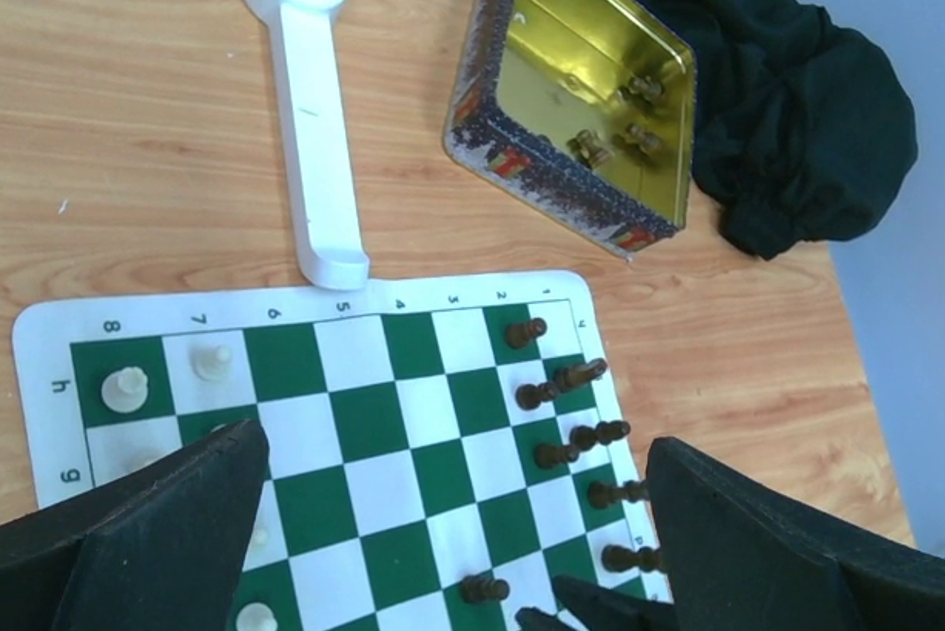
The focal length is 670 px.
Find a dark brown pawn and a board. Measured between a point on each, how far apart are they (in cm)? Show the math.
Dark brown pawn: at (484, 588), depth ≈ 34.9 cm
Board: at (410, 502), depth ≈ 34.9 cm
Gap across the image ≈ 6.0 cm
Depth gap = 34.9 − 34.9 = 0.0 cm
Straight-line distance = √(gap across the image² + depth gap²) = √(6.0² + 0.0²) = 6.0 cm
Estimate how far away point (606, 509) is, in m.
0.424
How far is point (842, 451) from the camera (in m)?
0.600
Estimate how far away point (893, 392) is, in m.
0.680
